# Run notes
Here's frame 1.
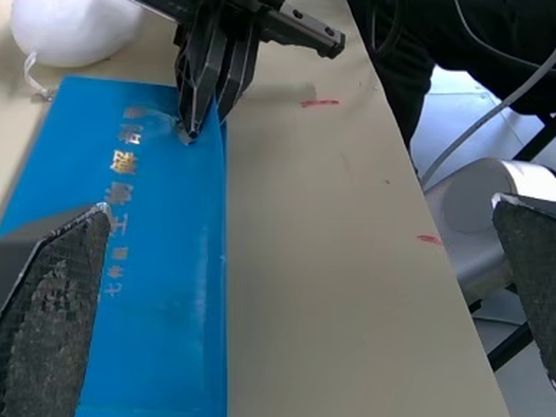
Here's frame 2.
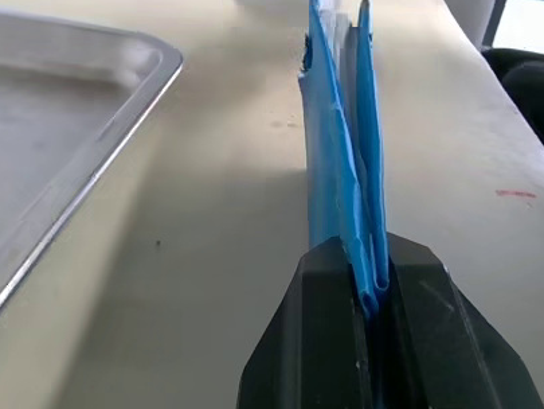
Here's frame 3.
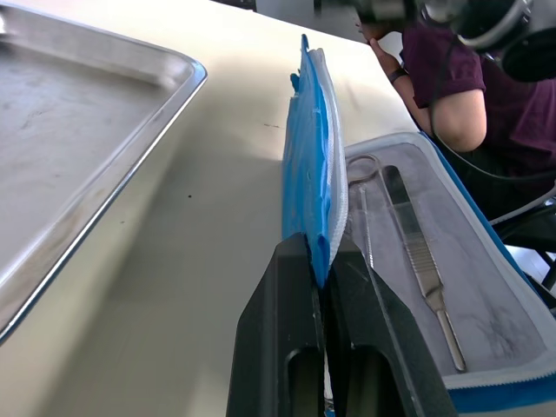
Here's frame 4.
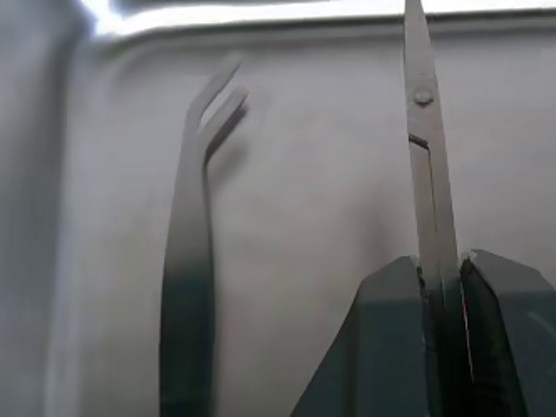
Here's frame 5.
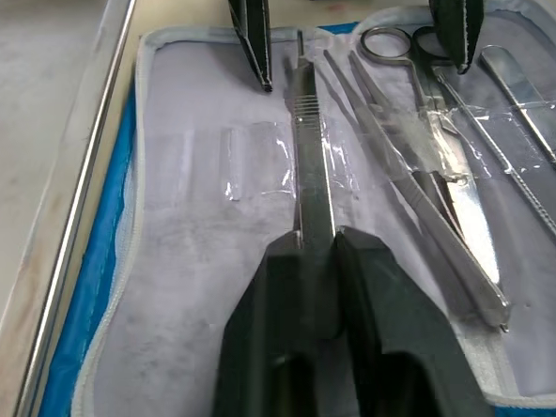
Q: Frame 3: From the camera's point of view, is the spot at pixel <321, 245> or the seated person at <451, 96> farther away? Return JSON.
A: {"result": "seated person at <451, 96>"}
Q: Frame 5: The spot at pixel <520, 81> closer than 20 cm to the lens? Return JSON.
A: {"result": true}
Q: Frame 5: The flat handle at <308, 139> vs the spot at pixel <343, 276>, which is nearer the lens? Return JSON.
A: {"result": "spot at pixel <343, 276>"}
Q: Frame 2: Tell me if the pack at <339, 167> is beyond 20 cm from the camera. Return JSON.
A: {"result": false}
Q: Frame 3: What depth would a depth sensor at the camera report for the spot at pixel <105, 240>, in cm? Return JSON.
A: {"result_cm": 15.1}
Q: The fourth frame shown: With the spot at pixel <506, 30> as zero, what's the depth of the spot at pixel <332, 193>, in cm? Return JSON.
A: {"result_cm": -2.8}
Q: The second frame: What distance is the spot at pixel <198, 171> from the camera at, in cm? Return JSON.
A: {"result_cm": 23.7}
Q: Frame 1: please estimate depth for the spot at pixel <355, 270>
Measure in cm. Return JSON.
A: {"result_cm": 22.4}
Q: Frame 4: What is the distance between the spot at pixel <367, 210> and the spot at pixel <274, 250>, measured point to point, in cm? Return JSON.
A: {"result_cm": 2.5}
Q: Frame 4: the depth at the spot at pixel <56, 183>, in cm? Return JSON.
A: {"result_cm": 14.9}
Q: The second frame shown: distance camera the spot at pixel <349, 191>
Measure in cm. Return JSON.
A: {"result_cm": 8.3}
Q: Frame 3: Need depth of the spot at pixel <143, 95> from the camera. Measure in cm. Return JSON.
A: {"result_cm": 26.8}
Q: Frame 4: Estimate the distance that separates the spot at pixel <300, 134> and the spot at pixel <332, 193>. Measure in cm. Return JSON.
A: {"result_cm": 1.9}
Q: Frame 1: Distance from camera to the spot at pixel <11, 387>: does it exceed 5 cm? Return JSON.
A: {"result": true}
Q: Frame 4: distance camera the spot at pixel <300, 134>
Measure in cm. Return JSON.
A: {"result_cm": 16.9}
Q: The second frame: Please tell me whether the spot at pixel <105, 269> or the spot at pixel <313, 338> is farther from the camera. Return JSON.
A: {"result": "spot at pixel <105, 269>"}
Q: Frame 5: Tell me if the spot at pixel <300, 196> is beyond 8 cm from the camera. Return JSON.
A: {"result": true}
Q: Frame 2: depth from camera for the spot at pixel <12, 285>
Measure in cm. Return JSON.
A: {"result_cm": 15.5}
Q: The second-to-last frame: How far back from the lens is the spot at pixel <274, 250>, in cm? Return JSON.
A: {"result_cm": 15.0}
